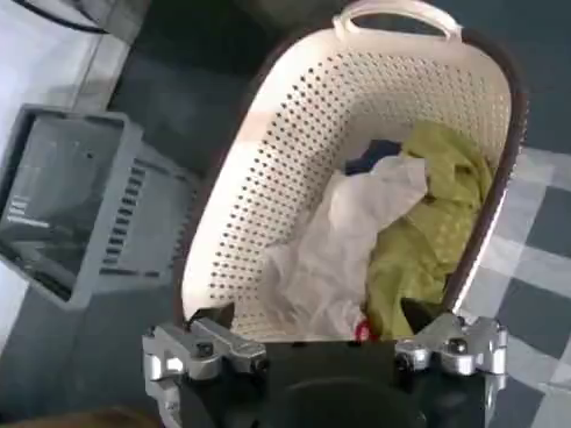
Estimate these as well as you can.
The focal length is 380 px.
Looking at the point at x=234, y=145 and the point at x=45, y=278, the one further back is the point at x=45, y=278.
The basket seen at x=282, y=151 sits 49.8 cm from the camera.
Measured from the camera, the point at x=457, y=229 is 38.9 cm away.
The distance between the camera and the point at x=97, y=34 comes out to 95.3 cm.
